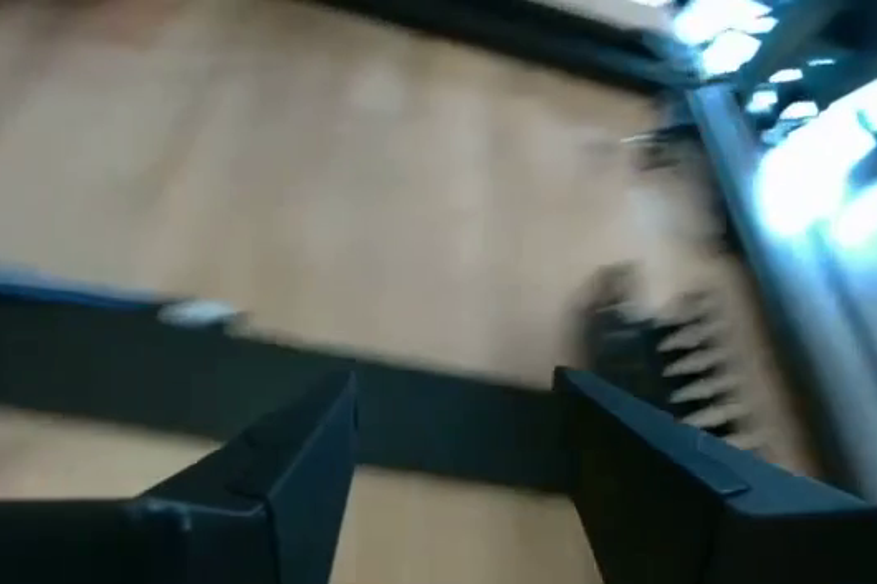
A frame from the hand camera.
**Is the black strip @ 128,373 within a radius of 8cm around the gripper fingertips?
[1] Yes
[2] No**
[2]

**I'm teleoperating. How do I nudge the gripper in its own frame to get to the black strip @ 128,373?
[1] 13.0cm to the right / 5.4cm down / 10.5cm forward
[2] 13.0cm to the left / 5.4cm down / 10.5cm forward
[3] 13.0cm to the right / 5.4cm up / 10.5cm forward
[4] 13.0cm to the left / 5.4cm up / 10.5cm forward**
[2]

